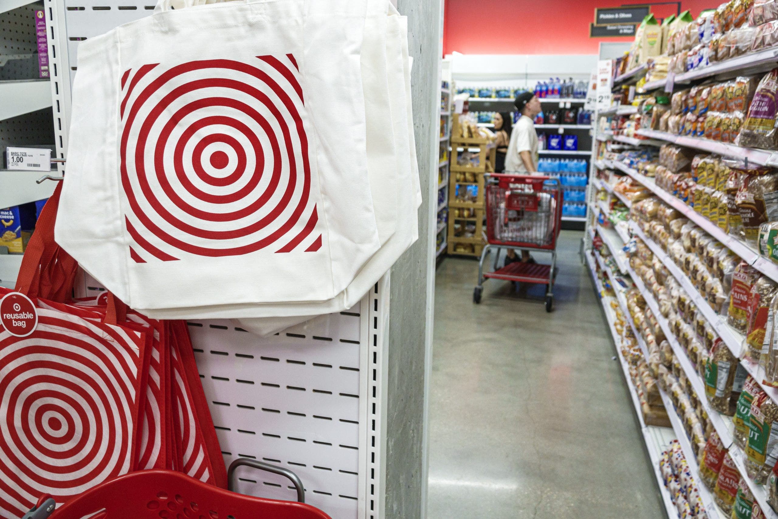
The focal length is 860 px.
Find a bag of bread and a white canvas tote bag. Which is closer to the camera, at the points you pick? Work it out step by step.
Bag of bread: pixel (720, 379), depth ≈ 235.0 cm
White canvas tote bag: pixel (403, 203), depth ≈ 134.3 cm
Comparison: 134.3 < 235.0
Closer to the camera: white canvas tote bag
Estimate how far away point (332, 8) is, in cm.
128.0
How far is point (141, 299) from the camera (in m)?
1.354
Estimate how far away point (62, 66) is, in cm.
158.1
